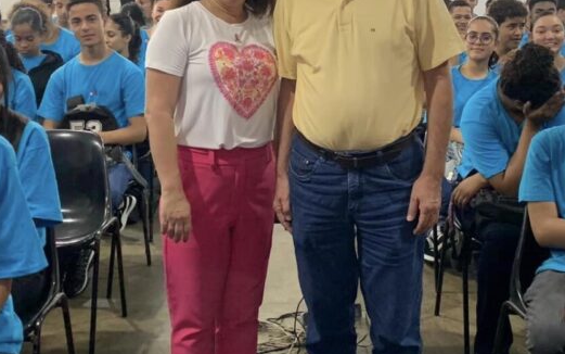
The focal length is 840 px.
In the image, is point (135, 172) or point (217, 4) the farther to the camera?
point (135, 172)

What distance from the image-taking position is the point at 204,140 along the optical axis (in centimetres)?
216

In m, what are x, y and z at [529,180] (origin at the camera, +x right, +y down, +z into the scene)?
(0.68, 0.01, 2.27)

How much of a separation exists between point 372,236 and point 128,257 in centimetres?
227

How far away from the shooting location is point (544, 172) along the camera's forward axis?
7.43ft

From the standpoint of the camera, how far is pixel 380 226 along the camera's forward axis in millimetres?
2065

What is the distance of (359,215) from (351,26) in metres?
0.47

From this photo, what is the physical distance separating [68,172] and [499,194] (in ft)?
4.93

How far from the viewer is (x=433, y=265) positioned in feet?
12.9

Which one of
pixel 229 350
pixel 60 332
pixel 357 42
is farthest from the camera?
pixel 60 332

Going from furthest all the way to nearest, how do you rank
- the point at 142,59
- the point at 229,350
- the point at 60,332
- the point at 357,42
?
the point at 142,59 > the point at 60,332 > the point at 229,350 > the point at 357,42

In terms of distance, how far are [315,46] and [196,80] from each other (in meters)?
0.32

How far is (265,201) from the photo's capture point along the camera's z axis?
226cm

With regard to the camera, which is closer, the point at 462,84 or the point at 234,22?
the point at 234,22

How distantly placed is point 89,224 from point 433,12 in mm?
1542

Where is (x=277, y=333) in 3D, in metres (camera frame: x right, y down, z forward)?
(-0.02, 0.59, 3.24)

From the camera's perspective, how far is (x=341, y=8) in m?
1.98

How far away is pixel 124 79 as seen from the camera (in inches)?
149

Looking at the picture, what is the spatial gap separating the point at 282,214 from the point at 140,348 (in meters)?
1.18

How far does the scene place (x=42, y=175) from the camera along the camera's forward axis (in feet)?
7.84

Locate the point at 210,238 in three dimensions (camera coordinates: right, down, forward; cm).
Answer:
(-18, 16, 222)

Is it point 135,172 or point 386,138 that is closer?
point 386,138

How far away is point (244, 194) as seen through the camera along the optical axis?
2.21m
